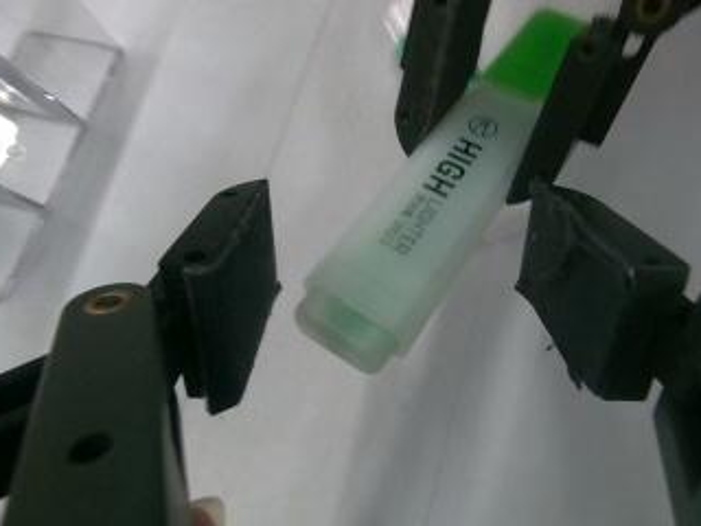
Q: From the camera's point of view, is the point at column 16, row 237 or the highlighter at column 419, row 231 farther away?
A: The point at column 16, row 237, by depth.
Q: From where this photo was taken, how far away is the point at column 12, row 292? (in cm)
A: 19.5 cm, roughly.
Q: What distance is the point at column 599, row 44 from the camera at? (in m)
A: 0.088 m.
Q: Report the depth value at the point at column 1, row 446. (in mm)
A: 66 mm or so.
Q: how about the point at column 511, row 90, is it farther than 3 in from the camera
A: yes
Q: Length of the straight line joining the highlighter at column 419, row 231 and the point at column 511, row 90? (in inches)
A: Just about 2.0 in.
